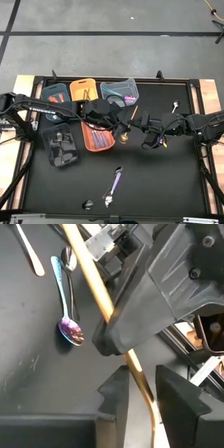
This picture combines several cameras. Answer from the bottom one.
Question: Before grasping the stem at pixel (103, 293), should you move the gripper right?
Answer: No

